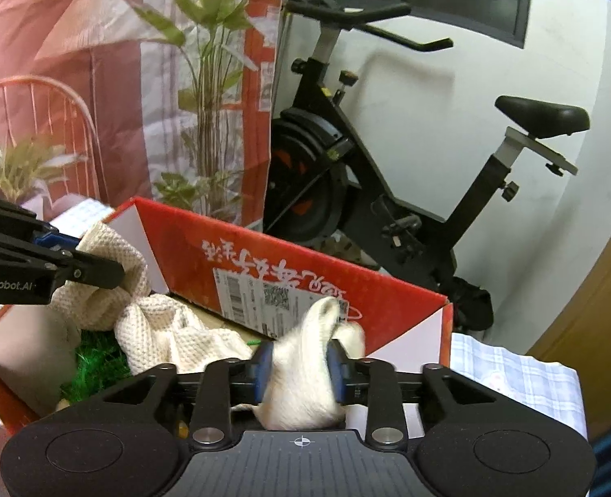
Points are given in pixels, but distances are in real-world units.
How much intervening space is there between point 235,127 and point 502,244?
3.117 ft

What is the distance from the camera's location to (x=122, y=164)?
56.4cm

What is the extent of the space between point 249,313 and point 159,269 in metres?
0.12

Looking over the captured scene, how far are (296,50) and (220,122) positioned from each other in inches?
18.02

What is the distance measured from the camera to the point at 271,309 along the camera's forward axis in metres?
0.27

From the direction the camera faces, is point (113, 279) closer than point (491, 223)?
Yes

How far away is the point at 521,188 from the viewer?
80.4 cm

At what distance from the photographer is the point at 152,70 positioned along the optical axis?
502 mm

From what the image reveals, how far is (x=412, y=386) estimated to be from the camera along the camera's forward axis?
8.1 cm

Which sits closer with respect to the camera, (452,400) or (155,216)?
(452,400)

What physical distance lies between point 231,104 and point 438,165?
70.2cm

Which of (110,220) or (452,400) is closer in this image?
(452,400)

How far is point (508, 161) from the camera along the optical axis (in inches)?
23.08

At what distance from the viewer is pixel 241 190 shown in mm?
893

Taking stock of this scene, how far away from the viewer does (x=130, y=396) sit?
2.60 inches

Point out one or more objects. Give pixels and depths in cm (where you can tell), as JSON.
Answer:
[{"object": "box", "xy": [394, 312], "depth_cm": 22.5}, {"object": "cloth", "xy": [162, 328]}]

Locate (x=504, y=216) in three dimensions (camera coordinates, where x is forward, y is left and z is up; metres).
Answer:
(0.879, -0.683, 0.123)

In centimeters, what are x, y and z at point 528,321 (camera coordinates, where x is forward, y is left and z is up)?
(64.8, -60.9, -18.3)
